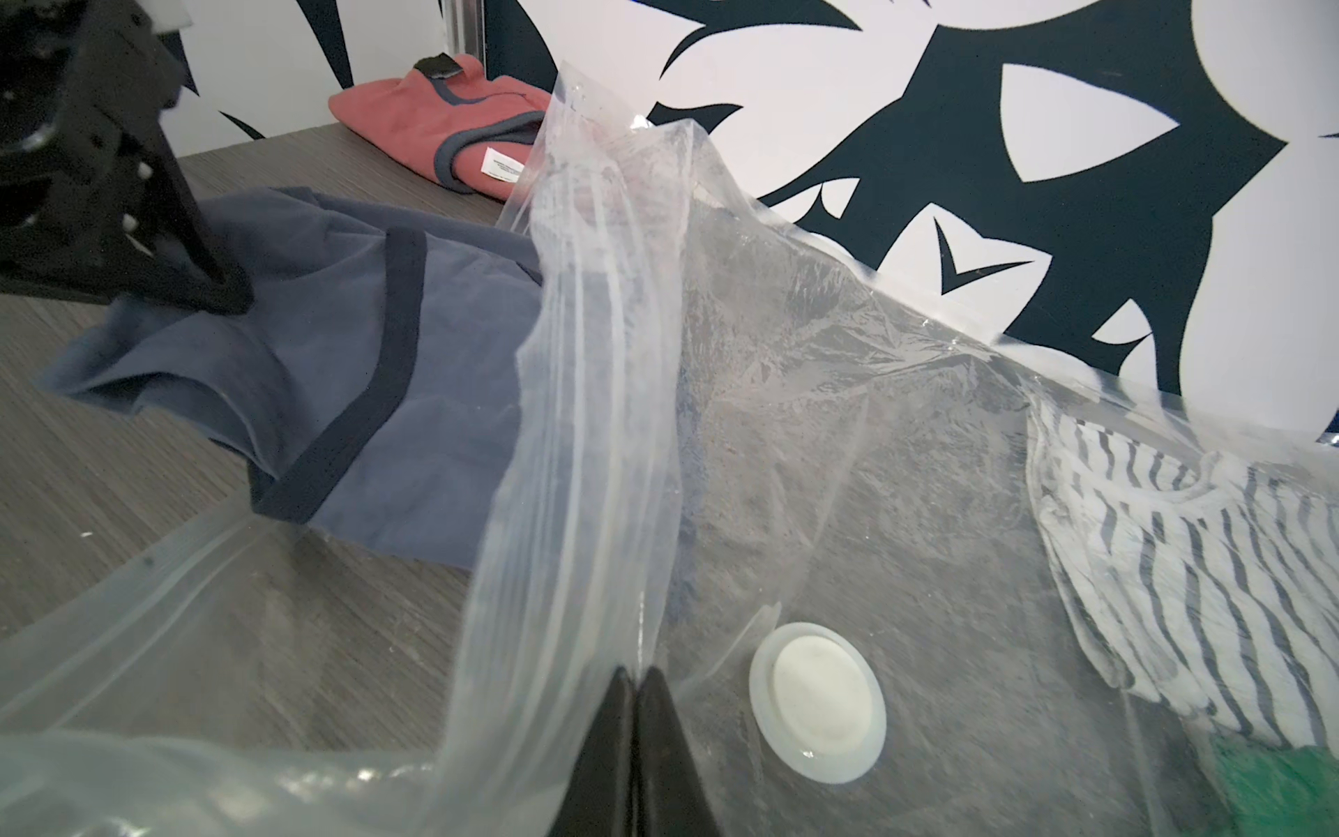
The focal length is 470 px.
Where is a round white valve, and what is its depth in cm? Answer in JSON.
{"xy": [817, 713], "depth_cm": 19.0}
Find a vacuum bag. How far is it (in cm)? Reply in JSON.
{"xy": [835, 434], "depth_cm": 29.4}
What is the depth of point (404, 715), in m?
0.168
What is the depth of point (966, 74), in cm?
35.2
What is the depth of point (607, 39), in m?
0.472
